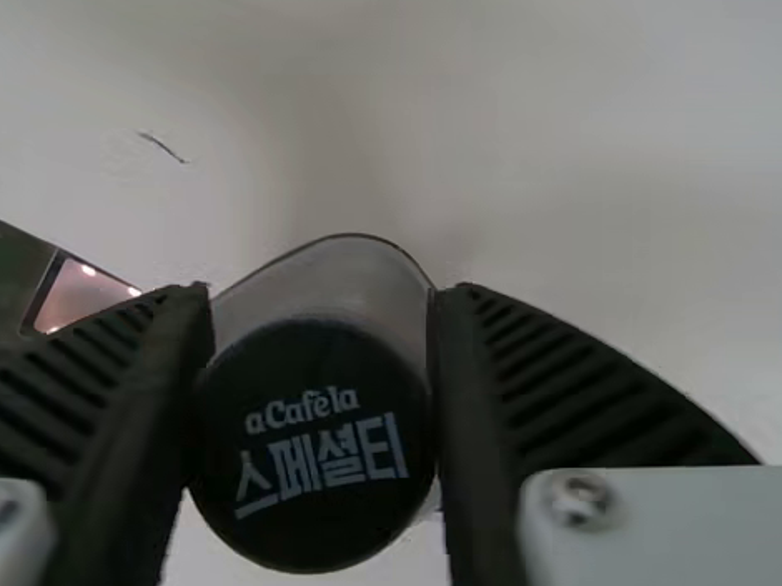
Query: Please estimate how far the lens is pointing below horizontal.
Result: about 88°
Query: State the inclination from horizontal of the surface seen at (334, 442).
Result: about 7°
